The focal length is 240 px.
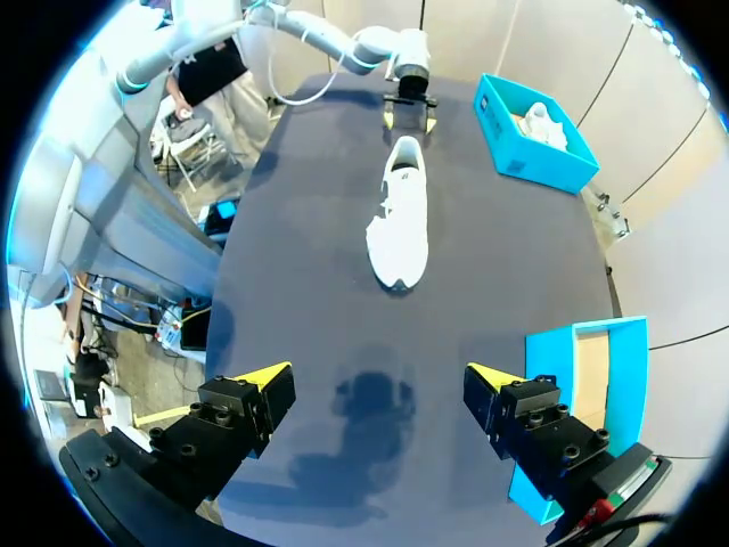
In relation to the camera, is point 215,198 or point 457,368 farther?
point 215,198

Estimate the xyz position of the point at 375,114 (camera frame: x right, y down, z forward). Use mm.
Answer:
(-15, -495, 593)

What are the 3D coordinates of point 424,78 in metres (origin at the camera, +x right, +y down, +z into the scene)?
(0.102, -0.469, 0.402)

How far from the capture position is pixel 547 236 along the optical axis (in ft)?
1.55

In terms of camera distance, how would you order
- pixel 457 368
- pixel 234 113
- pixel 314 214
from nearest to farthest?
pixel 457 368, pixel 314 214, pixel 234 113

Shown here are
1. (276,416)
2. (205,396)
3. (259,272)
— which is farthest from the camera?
(259,272)

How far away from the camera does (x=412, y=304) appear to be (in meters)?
0.42

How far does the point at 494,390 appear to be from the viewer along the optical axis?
80 millimetres

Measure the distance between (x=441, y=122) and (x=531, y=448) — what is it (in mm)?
761

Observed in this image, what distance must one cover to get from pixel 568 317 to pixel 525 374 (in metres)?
0.18

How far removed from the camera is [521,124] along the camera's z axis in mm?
584

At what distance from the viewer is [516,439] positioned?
0.06 metres

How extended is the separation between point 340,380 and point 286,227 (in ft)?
1.06

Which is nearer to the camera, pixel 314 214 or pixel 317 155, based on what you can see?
pixel 314 214

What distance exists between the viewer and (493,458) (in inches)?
12.99

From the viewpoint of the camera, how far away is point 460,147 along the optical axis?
0.55 metres

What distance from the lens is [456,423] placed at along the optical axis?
0.36 meters

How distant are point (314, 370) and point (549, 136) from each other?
844mm

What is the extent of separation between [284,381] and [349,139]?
24.48 inches

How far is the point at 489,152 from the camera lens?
0.55 m

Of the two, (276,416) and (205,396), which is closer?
(205,396)

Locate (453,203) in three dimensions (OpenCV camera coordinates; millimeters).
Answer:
(162, -169, 492)

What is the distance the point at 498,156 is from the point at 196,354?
1.30 m
